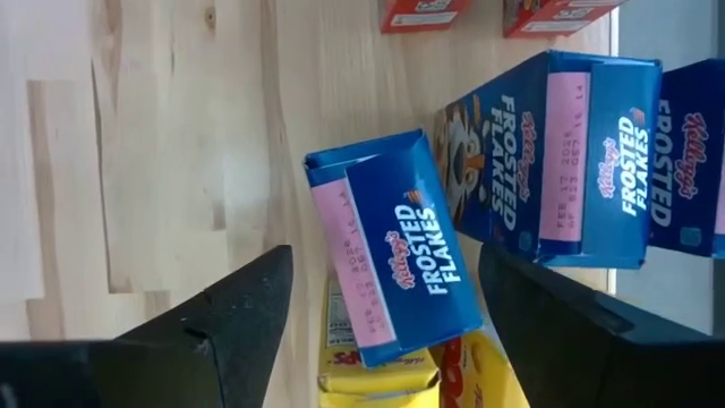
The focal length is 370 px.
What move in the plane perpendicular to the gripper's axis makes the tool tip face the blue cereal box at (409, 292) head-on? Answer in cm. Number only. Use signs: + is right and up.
0.5, -1.2
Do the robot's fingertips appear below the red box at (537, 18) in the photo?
Yes
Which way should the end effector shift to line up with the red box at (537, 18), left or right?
right
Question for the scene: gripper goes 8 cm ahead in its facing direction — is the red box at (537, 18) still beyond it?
Yes
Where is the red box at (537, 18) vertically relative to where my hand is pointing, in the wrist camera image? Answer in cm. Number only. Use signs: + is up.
8.0
